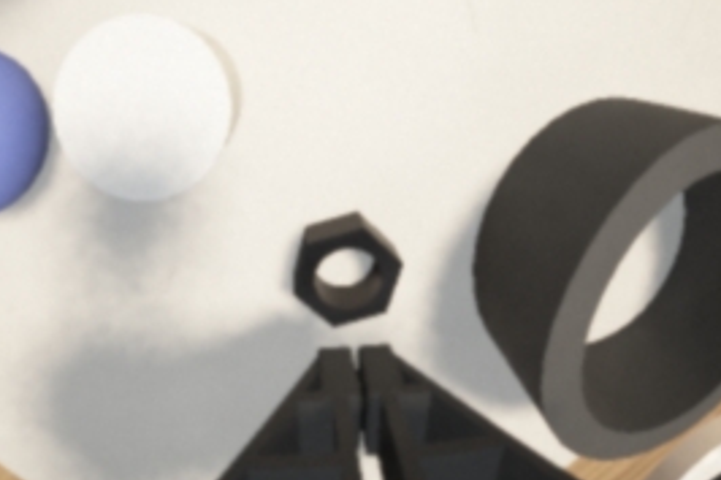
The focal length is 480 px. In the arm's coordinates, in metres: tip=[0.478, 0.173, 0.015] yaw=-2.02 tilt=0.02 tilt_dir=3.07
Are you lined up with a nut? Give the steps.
Nut: at (353, 294)
Spot straight below the gripper: (341, 315)
Offset right in the picture ≈ 0.004 m
Offset up in the picture ≈ 0.002 m
Picture right, in the arm's axes = (cos(yaw), sin(yaw)) = (cos(-2.02), sin(-2.02)) = (-0.434, -0.901)
Picture up, in the arm's axes = (-sin(yaw), cos(yaw)) = (0.901, -0.434)
Move = offset right × picture right + offset up × picture up = 0.004 × (-0.434, -0.901) + 0.002 × (0.901, -0.434) = (0.000, -0.004) m
New position = tip + move = (0.478, 0.173) + (0.000, -0.004) = (0.478, 0.169) m
Distance to move = √(0.000² + (-0.004)²) = 0.004 m
Lined up (within 0.02 m)? 0.004 < 0.02, so yes
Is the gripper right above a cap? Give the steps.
Cap: at (147, 107)
Spot straight below the gripper: (341, 315)
Offset right in the picture ≈ -0.041 m
Offset up in the picture ≈ 0.057 m
Picture right, in the arm's axes = (cos(yaw), sin(yaw)) = (cos(-2.02), sin(-2.02)) = (-0.434, -0.901)
Picture up, in the arm's axes = (-sin(yaw), cos(yaw)) = (0.901, -0.434)
Move = offset right × picture right + offset up × picture up = -0.041 × (-0.434, -0.901) + 0.057 × (0.901, -0.434) = (0.069, 0.012) m
New position = tip + move = (0.478, 0.173) + (0.069, 0.012) = (0.547, 0.185) m
Distance to move = √(0.069² + 0.012²) = 0.070 m
Lined up (within 0.02 m)? 0.070 ≥ 0.02, so no
